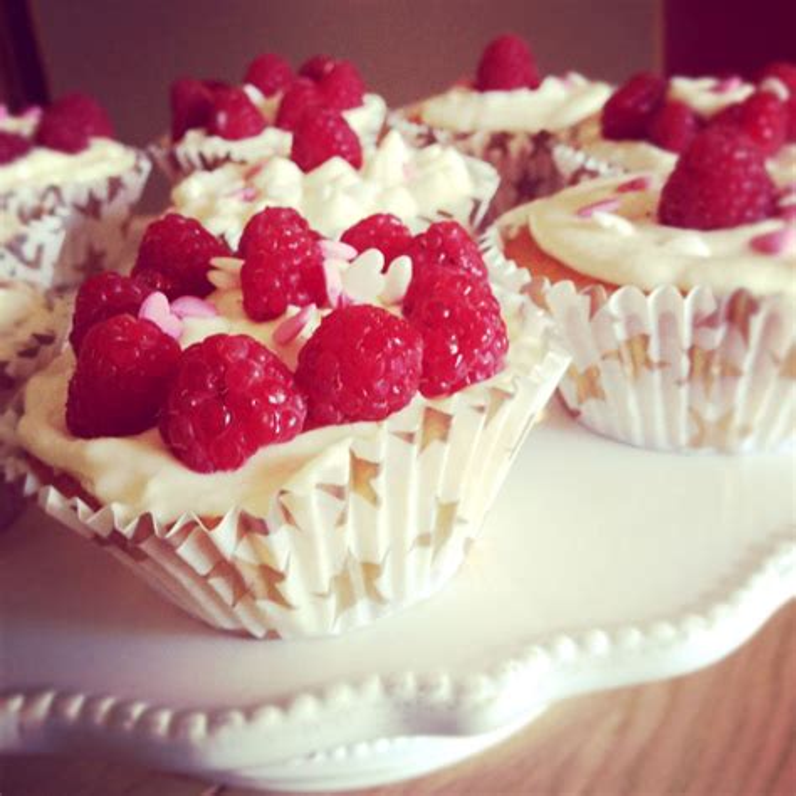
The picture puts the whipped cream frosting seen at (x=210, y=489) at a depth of 23.1 cm.
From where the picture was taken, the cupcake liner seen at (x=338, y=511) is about 23.2 cm away.
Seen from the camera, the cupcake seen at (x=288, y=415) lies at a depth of 23.2 cm.
